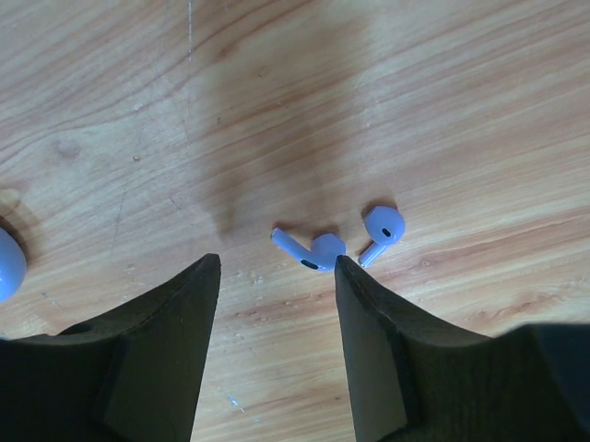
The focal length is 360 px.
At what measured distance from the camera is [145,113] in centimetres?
12.5

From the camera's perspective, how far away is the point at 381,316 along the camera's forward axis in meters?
0.085

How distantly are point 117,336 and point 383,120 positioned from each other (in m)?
0.107

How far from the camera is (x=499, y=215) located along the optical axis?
0.157 metres

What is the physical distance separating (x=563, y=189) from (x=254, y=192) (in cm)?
13.0

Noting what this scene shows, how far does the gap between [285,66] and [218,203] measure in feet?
0.198

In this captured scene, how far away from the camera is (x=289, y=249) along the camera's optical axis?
15.4 cm

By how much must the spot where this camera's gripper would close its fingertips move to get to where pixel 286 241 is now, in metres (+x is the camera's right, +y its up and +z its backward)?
(0.004, 0.010, -0.005)

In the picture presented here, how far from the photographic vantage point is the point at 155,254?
16.3 centimetres

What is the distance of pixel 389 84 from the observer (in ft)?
0.399

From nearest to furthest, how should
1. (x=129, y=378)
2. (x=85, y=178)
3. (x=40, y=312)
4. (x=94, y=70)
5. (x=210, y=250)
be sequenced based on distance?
1. (x=129, y=378)
2. (x=94, y=70)
3. (x=85, y=178)
4. (x=210, y=250)
5. (x=40, y=312)

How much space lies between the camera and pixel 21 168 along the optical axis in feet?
0.446

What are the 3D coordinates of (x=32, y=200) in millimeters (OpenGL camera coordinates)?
(-105, 7, -144)

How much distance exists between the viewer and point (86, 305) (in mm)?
182

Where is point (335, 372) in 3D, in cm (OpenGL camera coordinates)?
(2.7, -9.8, -22.7)

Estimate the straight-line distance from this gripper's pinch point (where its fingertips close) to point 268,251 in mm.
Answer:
17

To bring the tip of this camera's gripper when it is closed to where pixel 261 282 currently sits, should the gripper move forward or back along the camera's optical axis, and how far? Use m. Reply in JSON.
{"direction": "forward", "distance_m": 0.027}

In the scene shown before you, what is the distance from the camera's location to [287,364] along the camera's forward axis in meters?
0.220

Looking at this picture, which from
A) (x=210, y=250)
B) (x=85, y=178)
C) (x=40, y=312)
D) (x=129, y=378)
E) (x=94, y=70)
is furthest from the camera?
(x=40, y=312)

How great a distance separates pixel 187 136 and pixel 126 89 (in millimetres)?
25

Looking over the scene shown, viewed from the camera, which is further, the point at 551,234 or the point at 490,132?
the point at 551,234

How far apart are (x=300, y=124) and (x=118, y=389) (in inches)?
3.85

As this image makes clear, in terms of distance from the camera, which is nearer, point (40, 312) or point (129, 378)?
point (129, 378)

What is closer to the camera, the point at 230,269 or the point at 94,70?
the point at 94,70

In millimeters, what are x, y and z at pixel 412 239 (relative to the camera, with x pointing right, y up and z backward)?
(55, -10, -163)

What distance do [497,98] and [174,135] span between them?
0.380 feet

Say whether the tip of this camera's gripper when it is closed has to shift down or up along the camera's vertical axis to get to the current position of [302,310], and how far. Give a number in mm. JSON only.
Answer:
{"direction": "down", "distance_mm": 29}
